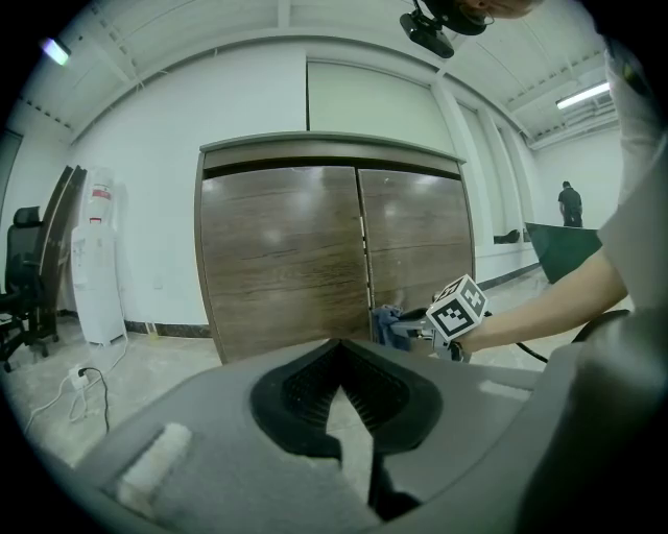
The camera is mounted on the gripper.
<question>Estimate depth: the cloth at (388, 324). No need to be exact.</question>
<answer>About 33 centimetres</answer>
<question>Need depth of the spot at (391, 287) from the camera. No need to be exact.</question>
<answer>About 36 centimetres</answer>
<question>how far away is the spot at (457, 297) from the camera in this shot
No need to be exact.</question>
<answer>About 20 centimetres</answer>
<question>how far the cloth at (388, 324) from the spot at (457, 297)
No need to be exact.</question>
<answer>About 17 centimetres</answer>
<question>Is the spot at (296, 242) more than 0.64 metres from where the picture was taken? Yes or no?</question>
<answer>No</answer>
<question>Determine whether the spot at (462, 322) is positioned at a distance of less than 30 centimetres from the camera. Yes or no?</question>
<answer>Yes</answer>
